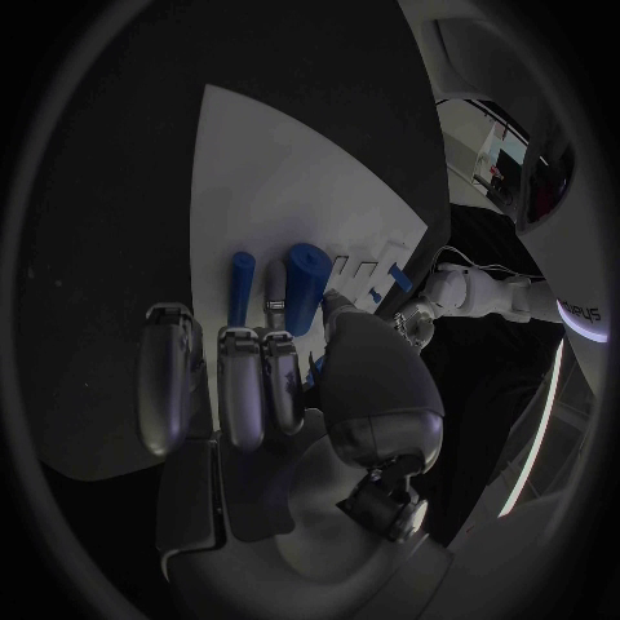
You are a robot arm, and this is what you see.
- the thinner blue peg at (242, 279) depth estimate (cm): 9.1
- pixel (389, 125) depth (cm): 9.2
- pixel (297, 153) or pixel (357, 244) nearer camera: pixel (297, 153)
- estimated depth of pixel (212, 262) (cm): 8.7
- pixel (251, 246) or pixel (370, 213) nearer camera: pixel (251, 246)
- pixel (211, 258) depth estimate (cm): 8.5
